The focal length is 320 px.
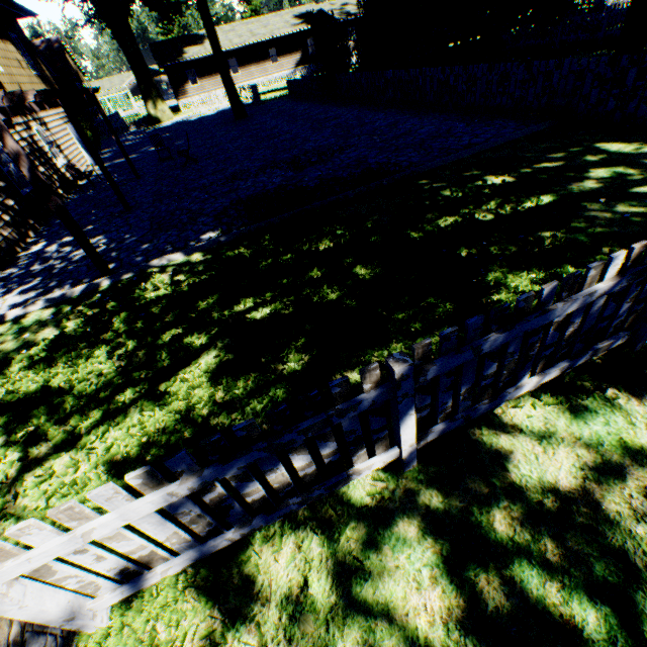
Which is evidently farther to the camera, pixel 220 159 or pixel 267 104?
pixel 267 104

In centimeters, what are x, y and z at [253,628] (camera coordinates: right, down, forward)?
(-46, 201, 214)

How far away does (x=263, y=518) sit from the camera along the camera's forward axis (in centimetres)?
235

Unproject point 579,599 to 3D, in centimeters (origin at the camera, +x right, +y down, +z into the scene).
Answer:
(153, 165, 193)

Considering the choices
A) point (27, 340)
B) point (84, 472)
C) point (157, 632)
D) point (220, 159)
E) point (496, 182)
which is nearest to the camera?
point (157, 632)

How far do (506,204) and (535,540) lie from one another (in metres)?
5.33

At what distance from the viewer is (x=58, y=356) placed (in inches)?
193

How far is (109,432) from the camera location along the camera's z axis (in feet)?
11.9

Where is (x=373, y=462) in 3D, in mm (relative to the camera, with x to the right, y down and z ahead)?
(386, 1072, 2494)

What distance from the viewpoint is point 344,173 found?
888cm

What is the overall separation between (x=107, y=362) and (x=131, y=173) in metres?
14.4

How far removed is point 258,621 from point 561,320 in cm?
299

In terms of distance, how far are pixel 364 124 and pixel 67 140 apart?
15.5 meters

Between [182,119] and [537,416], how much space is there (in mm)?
37961

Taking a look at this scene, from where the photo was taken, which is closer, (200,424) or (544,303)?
(544,303)

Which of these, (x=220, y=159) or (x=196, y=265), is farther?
(x=220, y=159)

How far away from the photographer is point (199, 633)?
217 cm

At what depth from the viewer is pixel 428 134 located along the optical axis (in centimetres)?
1005

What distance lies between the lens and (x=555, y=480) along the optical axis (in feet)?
7.94

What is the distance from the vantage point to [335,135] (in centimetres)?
1256

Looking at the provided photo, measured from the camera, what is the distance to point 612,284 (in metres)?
2.31

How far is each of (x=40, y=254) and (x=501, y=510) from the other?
11692 mm

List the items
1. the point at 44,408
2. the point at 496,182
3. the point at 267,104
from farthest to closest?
the point at 267,104, the point at 496,182, the point at 44,408
